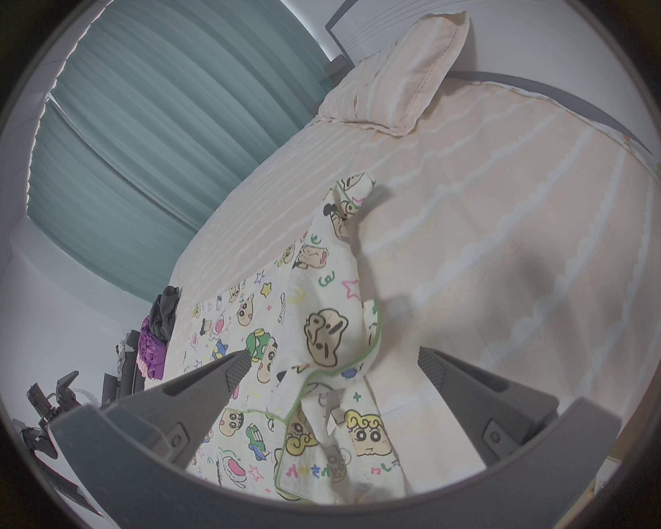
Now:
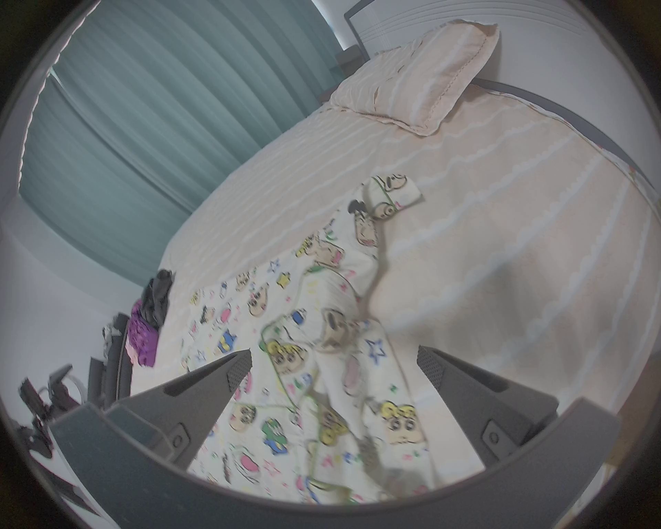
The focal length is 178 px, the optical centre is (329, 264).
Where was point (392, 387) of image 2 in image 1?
[356, 396]
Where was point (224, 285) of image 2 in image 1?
[219, 298]
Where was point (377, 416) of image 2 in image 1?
[341, 426]
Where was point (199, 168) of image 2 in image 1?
[201, 188]
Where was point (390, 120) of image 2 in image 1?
[370, 125]
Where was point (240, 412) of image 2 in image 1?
[229, 417]
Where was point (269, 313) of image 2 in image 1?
[254, 322]
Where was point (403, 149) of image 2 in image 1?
[380, 152]
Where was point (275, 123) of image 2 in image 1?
[271, 140]
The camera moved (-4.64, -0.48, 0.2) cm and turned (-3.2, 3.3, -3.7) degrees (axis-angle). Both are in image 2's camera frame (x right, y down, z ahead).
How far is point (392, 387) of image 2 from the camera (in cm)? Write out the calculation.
In image 1: (356, 396)
Lens distortion: too large to triangulate
Estimated depth: about 13.3 cm
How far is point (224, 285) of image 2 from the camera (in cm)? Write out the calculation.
In image 1: (219, 298)
Lens distortion: too large to triangulate
Estimated depth: about 33.7 cm
